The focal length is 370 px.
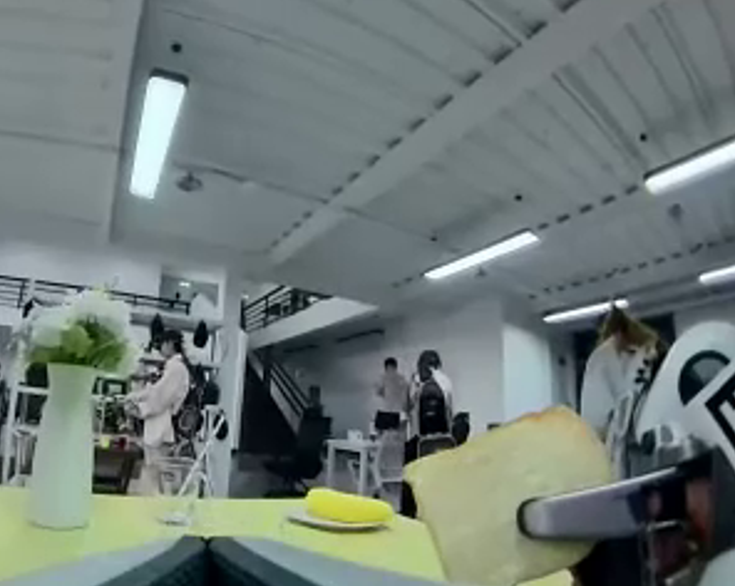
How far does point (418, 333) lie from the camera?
5971 millimetres

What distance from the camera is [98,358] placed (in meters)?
0.416

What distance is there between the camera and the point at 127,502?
1.602 feet

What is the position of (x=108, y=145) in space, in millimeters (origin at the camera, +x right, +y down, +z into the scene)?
(-1654, -1105, 2100)

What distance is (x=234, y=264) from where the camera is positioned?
4169mm

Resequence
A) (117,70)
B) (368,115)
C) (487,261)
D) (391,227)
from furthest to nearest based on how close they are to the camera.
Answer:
(487,261) > (391,227) > (368,115) > (117,70)

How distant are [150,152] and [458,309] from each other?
4.831m

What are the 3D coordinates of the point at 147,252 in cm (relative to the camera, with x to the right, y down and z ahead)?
(-233.2, -52.7, 363.5)

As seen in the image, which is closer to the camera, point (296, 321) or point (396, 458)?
point (396, 458)

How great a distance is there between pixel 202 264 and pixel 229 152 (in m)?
1.664

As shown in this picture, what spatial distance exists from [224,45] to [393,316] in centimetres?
469.5

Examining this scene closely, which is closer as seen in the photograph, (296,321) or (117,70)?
(117,70)

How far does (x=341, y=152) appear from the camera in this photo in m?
2.912

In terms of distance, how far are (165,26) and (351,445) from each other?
140.15 inches

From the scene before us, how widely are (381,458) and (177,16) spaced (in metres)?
3.713

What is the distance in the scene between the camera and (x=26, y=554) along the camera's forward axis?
8.52 inches

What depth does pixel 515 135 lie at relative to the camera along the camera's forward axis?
9.335ft

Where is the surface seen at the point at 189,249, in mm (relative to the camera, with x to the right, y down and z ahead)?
(-1936, -546, 3916)

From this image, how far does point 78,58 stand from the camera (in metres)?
1.590

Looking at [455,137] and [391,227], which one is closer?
[455,137]

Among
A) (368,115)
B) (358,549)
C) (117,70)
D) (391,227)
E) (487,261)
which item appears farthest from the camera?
(487,261)

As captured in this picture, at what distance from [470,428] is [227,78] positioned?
511.0cm

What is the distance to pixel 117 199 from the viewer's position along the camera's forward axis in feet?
9.764
